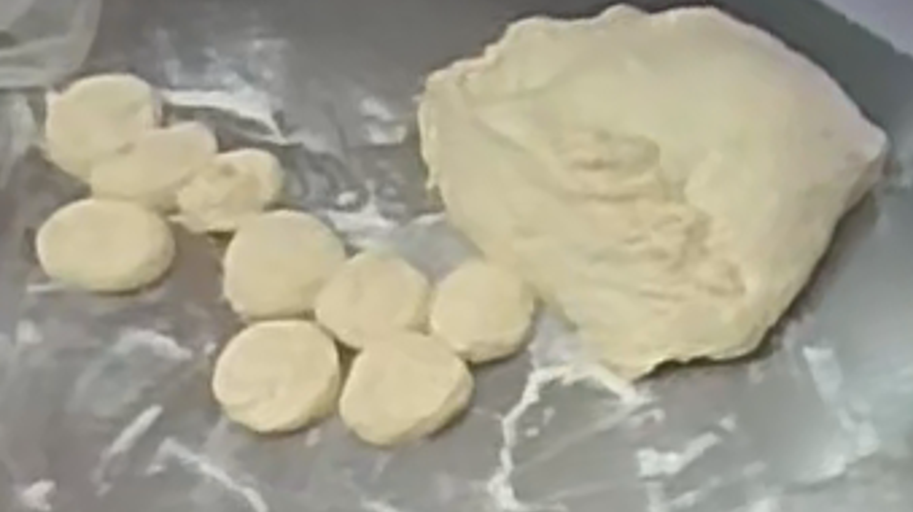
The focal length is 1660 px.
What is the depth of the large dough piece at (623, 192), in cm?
71.1
